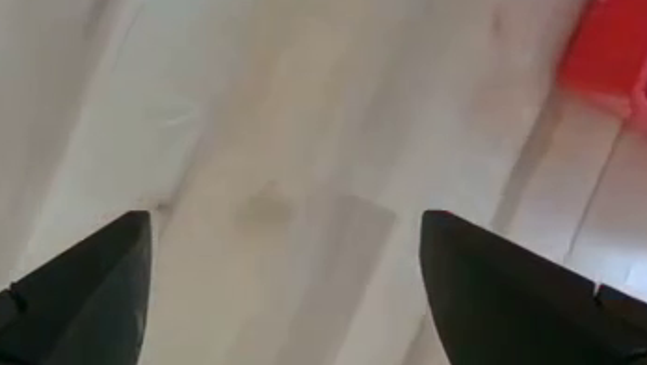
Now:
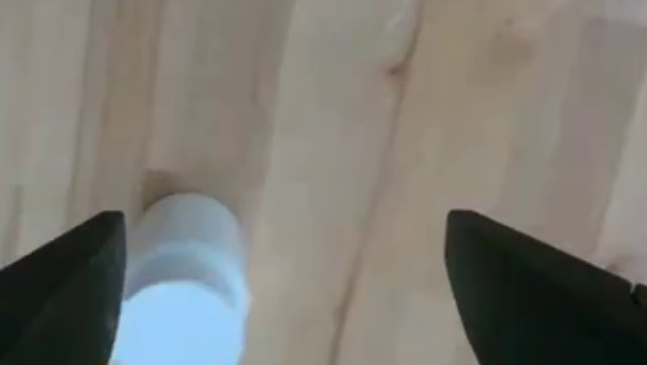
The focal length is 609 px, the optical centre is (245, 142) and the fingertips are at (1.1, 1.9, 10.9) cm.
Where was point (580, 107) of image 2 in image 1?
[323, 273]
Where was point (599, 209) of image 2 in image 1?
out of view
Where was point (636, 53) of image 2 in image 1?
[377, 234]
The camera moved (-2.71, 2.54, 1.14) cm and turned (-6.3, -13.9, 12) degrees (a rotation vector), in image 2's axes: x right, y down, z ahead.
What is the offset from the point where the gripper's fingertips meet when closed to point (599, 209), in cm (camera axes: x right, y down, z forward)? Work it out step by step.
Same point in image 1: out of view, so can't triangulate
Estimated depth ≈ 23.4 cm
Right of the camera = (x − centre x) × depth / focal length = (599 − 245) × 23.4 / 609 = 13.6 cm
Down from the camera = (y − centre y) × depth / focal length = (209 − 142) × 23.4 / 609 = 2.6 cm
From the fingertips = (right, down, depth) − fingertips = (13.6, 2.6, 23.4) − (1.1, 1.9, 10.9) = (12.5, 0.7, 12.5) cm
Would closing now pinch that exact spot? no
